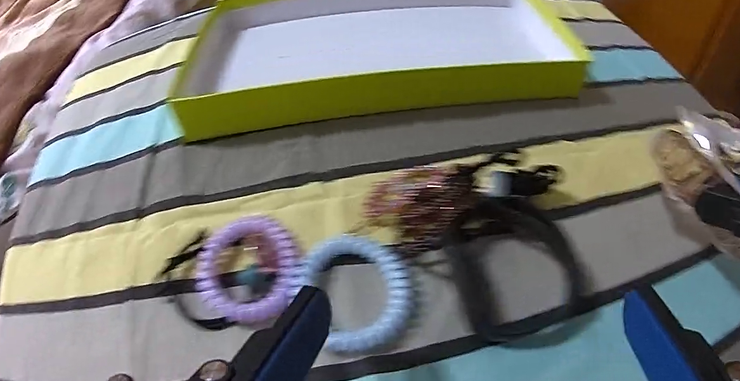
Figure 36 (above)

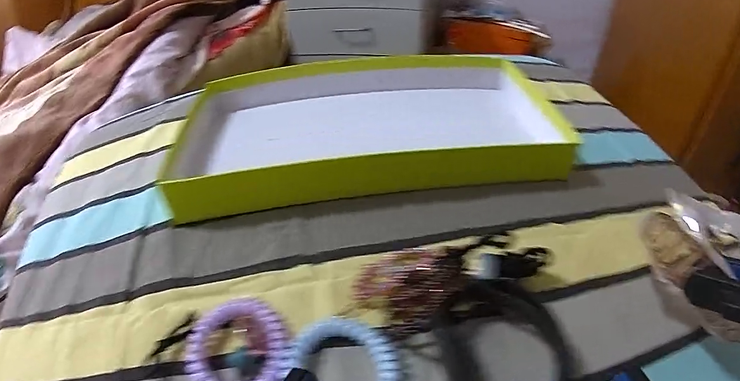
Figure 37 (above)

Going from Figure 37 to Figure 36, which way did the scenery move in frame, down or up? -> up
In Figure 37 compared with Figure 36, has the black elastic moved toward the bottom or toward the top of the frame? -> toward the bottom
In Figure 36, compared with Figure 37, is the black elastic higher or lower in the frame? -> higher
